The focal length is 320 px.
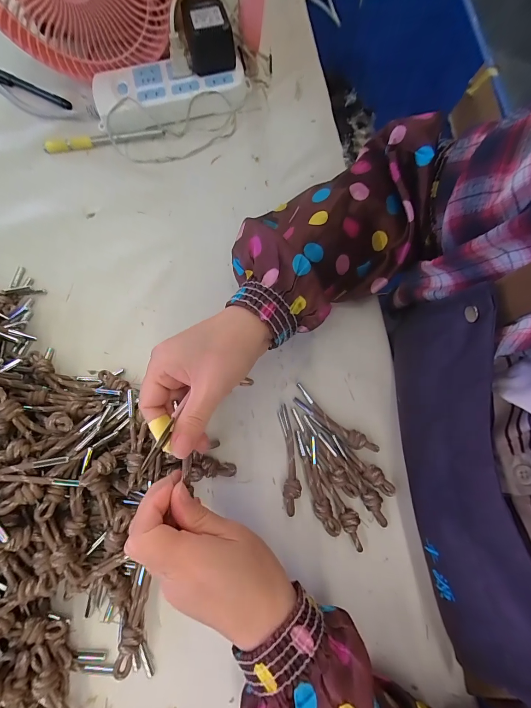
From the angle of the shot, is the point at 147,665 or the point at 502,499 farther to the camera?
the point at 147,665

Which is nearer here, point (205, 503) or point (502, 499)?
point (502, 499)

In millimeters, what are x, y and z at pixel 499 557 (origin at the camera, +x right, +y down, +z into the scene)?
(138, 119, 185)

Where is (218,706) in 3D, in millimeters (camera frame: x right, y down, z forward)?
(-37, 274, 245)

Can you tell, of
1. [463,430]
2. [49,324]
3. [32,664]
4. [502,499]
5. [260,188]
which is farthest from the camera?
[260,188]

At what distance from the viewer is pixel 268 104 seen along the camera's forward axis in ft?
1.307

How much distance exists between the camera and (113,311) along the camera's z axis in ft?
1.111

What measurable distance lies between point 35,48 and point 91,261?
0.927 ft

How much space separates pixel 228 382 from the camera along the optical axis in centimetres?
22.8

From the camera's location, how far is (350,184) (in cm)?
27.1

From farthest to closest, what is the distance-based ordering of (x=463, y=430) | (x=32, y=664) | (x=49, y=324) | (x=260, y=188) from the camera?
(x=260, y=188)
(x=49, y=324)
(x=32, y=664)
(x=463, y=430)

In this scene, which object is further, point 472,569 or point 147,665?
point 147,665

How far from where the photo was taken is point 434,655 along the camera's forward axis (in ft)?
0.820

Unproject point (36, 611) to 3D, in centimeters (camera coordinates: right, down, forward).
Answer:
(-18.0, 20.3, 24.8)

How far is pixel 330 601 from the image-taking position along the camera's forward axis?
0.261m

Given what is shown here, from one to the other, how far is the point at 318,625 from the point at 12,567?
23.1 cm

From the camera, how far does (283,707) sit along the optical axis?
18.1 centimetres

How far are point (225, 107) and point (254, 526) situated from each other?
484 millimetres

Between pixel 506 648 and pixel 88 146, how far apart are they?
1.975 feet

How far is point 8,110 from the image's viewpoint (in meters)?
0.426

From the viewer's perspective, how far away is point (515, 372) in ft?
0.661

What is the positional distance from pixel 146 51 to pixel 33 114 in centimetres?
17.1

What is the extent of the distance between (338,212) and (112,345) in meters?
0.253
